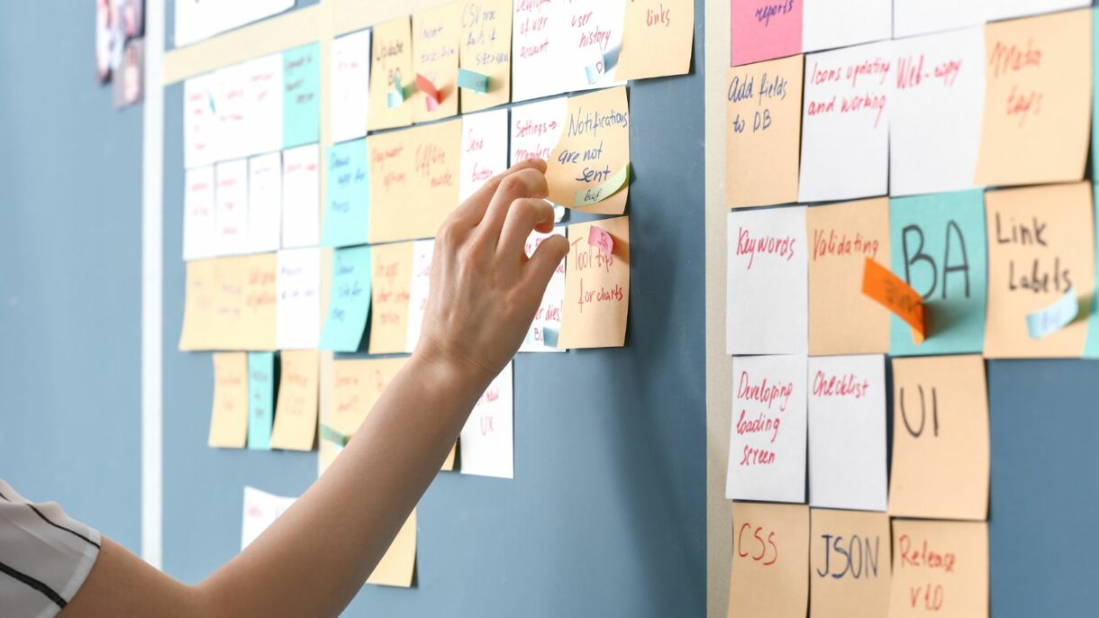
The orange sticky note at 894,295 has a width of 1.5 cm.
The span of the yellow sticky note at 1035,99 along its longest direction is 7.7 cm.
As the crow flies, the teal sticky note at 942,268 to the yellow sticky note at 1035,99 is 8.7 cm.
